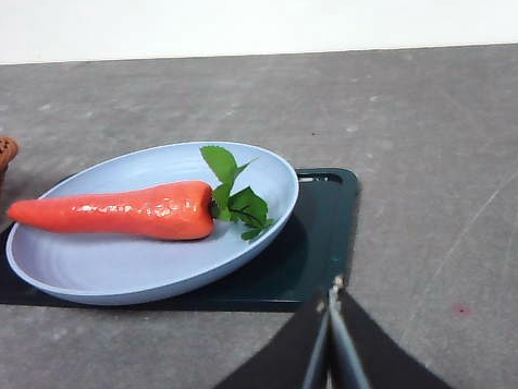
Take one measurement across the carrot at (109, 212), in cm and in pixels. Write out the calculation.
Real size ≈ 13.9 cm
Endpoints: (9, 216), (208, 209)
Apparent size = √((208 − 9)² + (216 − 209)²) = 199 px
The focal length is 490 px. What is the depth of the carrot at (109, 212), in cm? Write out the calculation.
Distance = focal length × real size ÷ apparent size = 490 × 13.9 ÷ 199 = 34.2 cm
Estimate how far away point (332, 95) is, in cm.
59.8
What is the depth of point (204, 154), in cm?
31.4
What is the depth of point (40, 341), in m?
0.297
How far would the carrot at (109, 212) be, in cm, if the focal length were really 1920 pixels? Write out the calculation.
Distance = focal length × real size ÷ apparent size = 1920 × 13.9 ÷ 199 = 134.1 cm
